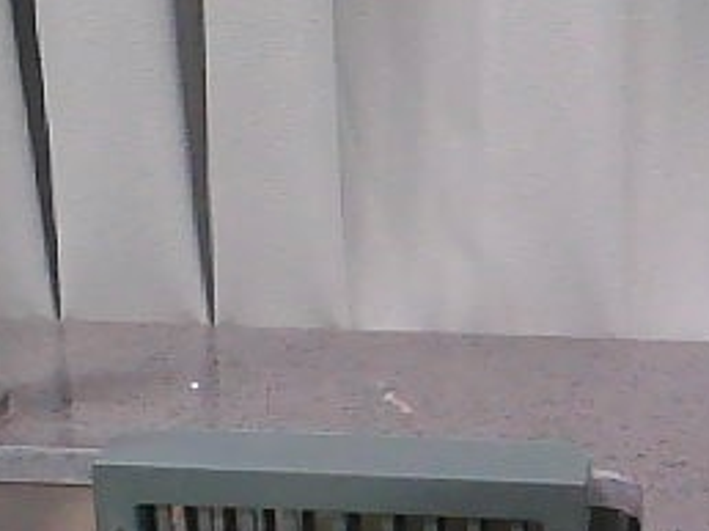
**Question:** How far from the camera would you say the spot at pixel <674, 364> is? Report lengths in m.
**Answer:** Around 0.629 m

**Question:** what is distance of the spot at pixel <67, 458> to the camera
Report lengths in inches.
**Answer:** Around 21.8 in

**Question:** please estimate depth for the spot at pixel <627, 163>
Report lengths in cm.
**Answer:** Around 65.5 cm

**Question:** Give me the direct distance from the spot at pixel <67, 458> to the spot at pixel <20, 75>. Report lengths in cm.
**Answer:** Around 23.1 cm

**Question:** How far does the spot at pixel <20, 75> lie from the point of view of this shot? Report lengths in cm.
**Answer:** Around 70.2 cm

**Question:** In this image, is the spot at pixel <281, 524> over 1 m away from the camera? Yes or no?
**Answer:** No

